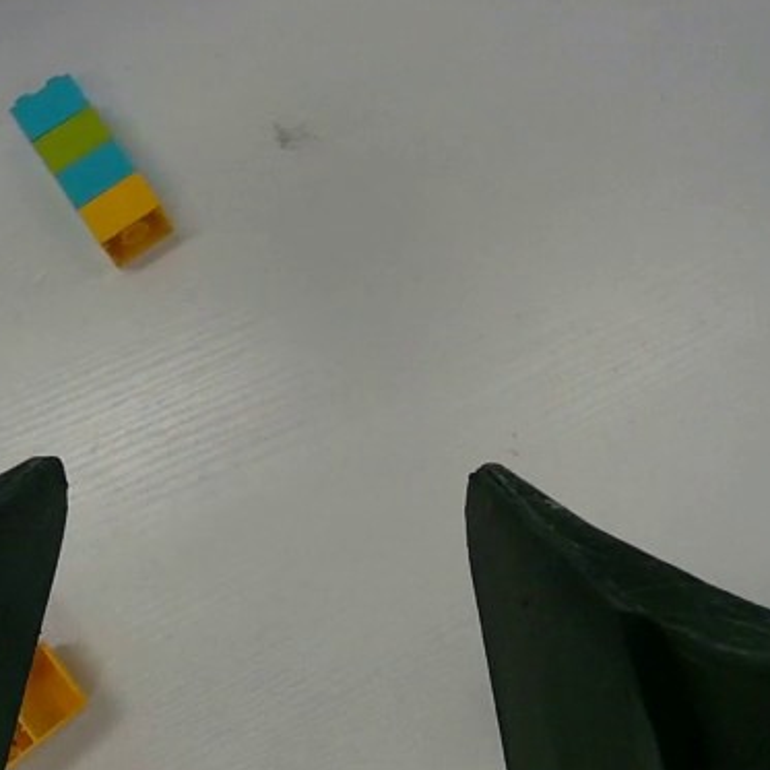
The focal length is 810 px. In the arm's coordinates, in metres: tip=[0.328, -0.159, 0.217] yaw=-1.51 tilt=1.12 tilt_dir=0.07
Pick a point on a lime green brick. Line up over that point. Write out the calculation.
Lime green brick: at (79, 135)
Going straight down, the gripper lands at: (285, 537)
Gap right in the picture: about -0.089 m
Gap up in the picture: about 0.169 m
Picture right, in the arm's axes = (cos(yaw), sin(yaw)) = (cos(-1.51), sin(-1.51)) = (0.061, -0.998)
Picture up, in the arm's axes = (-sin(yaw), cos(yaw)) = (0.998, 0.061)
Move = gap right * picture right + gap up * picture up = -0.089 * (0.061, -0.998) + 0.169 * (0.998, 0.061) = (0.163, 0.099) m
New position = tip + move = (0.328, -0.159) + (0.163, 0.099) = (0.491, -0.060) m
Length of the move = sqrt(0.163^2 + 0.099^2) = 0.191 m
Lined up to begin with (within 0.02 m)? 0.191 >= 0.02, so no
